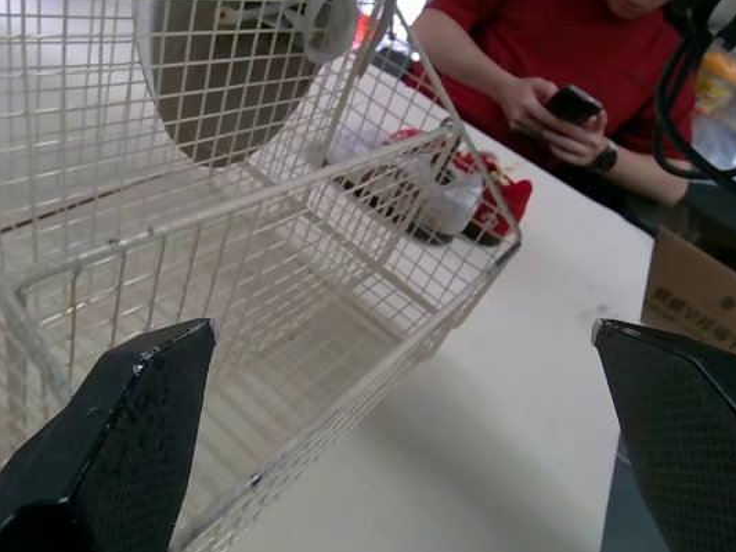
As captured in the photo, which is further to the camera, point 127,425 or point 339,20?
point 339,20

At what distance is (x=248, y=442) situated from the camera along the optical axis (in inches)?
10.25

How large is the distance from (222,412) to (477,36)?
107.0 cm

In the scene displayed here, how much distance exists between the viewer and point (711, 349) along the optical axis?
0.077 metres

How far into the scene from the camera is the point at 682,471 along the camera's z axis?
2.90 inches

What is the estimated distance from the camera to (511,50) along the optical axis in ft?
3.618

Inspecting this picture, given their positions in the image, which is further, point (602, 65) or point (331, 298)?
point (602, 65)

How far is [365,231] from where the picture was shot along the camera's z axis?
1.264 feet

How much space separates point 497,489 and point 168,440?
268 mm

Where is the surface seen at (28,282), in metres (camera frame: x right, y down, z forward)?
(-0.076, 0.002, 0.120)

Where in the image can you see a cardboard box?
(720, 310)

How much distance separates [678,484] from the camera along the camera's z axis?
2.92 inches

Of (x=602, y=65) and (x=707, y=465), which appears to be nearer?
(x=707, y=465)

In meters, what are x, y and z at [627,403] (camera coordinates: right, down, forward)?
(0.044, 0.021, 0.091)

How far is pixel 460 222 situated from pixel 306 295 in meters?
0.156

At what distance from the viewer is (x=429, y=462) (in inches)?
11.76

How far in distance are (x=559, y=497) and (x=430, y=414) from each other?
90 millimetres

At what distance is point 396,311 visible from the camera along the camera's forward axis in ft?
1.239
